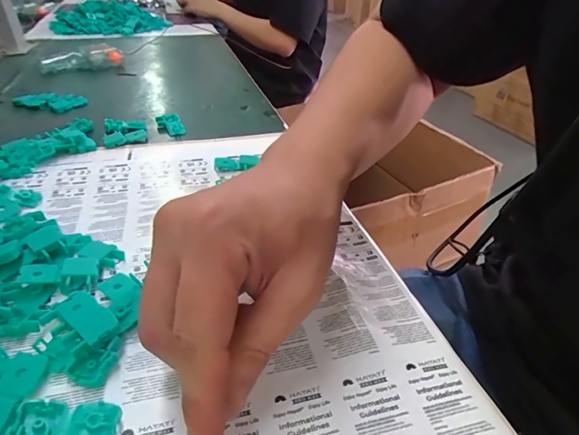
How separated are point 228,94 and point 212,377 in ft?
1.610

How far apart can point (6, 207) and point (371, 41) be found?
12.43 inches

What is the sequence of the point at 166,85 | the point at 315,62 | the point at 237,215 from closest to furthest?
1. the point at 237,215
2. the point at 166,85
3. the point at 315,62

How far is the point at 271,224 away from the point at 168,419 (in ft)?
0.343

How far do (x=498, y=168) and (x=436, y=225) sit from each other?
15.9 centimetres

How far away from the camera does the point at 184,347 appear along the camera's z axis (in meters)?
0.147

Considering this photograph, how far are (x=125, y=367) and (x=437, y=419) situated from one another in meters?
0.156

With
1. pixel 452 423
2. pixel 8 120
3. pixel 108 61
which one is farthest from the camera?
pixel 108 61

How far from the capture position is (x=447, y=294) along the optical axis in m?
0.345

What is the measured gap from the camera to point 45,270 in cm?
24.6

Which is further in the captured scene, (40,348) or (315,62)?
(315,62)

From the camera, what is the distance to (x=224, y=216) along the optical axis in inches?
5.99

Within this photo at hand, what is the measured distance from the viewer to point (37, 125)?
48.1 cm

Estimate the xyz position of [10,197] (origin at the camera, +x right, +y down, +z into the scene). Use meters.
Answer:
(-0.223, -0.016, 0.321)

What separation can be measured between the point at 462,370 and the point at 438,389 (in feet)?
0.062

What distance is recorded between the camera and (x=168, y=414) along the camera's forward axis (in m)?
0.187

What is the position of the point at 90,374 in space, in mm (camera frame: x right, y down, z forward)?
(-97, 77, 197)

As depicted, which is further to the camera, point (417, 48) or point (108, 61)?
point (108, 61)

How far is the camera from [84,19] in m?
0.844

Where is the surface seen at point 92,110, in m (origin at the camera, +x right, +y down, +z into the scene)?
(-0.254, -0.138, 0.518)

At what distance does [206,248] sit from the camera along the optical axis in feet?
0.487

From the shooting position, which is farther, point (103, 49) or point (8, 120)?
point (103, 49)

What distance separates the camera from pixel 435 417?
189 millimetres
